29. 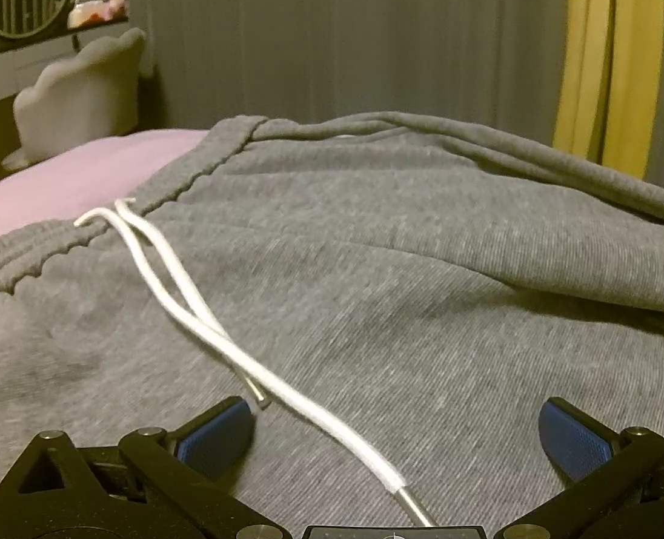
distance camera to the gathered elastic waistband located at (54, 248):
0.213 m.
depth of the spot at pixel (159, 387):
0.155 m.
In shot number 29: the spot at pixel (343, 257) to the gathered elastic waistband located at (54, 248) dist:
0.160 m.
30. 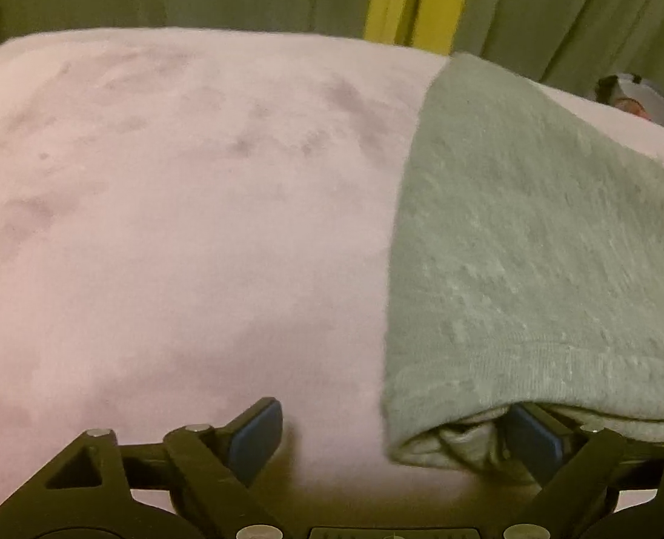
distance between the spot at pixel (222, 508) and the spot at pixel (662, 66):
1.593 m.
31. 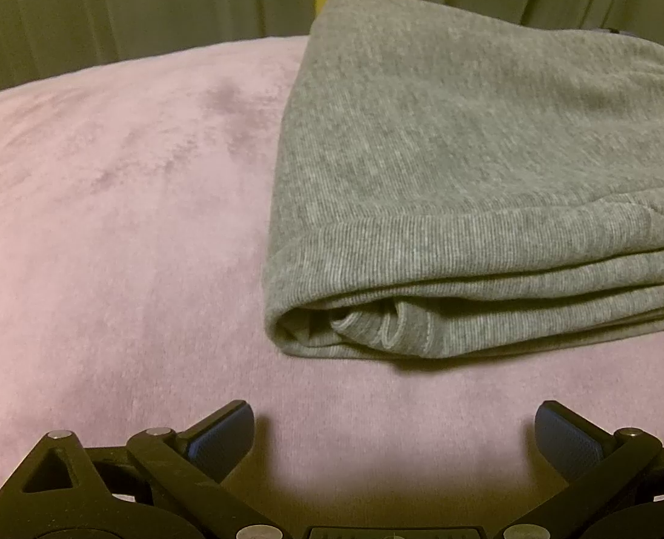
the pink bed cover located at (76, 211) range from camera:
0.264 m.
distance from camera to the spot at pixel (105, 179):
0.279 m.
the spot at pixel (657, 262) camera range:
0.179 m.
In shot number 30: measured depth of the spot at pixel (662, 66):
1.050 m.
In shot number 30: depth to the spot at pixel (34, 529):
0.054 m.
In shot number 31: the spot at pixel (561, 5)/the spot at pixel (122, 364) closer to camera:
The spot at pixel (122, 364).
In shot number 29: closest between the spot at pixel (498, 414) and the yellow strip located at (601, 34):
The spot at pixel (498, 414).
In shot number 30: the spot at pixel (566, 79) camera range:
1.179 m.
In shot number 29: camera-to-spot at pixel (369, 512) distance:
0.104 m.
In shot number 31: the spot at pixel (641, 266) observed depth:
0.178 m.
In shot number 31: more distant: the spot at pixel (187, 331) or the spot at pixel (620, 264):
The spot at pixel (187, 331).
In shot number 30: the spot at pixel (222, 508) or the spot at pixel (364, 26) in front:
The spot at pixel (222, 508).
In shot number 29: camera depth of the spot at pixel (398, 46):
1.049 m.
